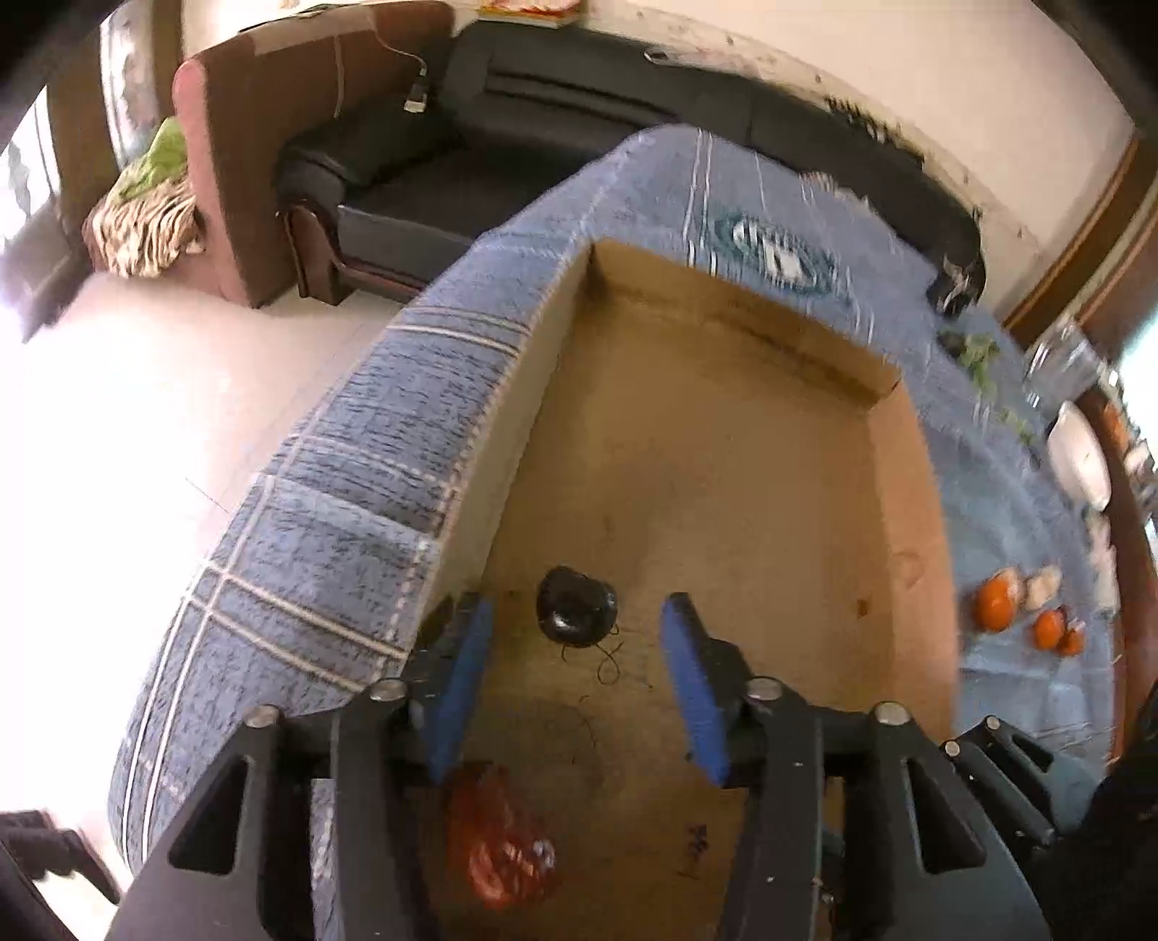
In camera coordinates, the shallow cardboard tray at pixel (897, 462) has a depth of 20.4 cm.
Side to side, the width of the dark round fruit at pixel (575, 614) is about 2.6 cm.
In terms of distance to the camera, between the dark round fruit at pixel (575, 614) and the red wrinkled fruit at pixel (499, 847) the larger belongs to the dark round fruit.
The real-world distance between the shallow cardboard tray at pixel (897, 462) and the dark round fruit at pixel (575, 614) is approximately 20.2 cm.
